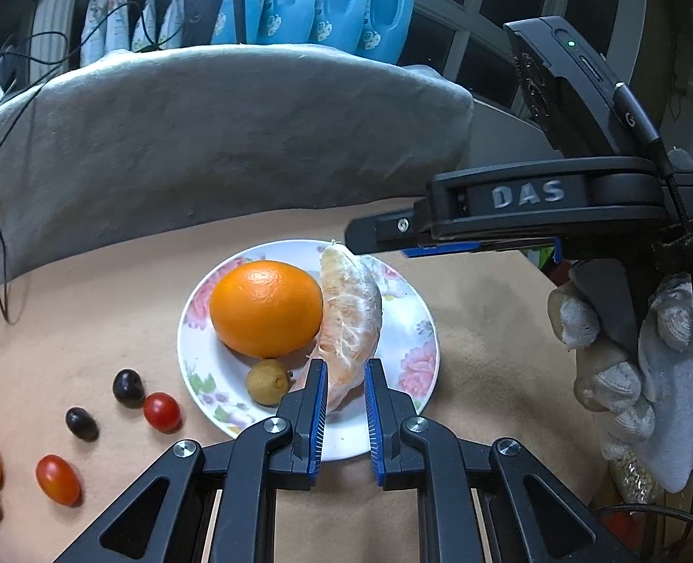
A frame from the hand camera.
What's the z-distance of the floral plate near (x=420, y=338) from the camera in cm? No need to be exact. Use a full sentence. The floral plate near (x=420, y=338) is at a depth of 21 cm.
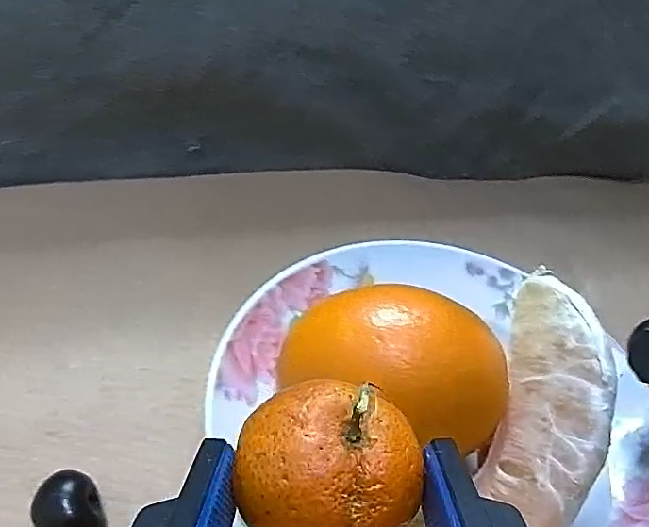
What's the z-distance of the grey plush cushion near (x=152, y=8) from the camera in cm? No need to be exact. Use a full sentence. The grey plush cushion near (x=152, y=8) is at a depth of 23 cm.
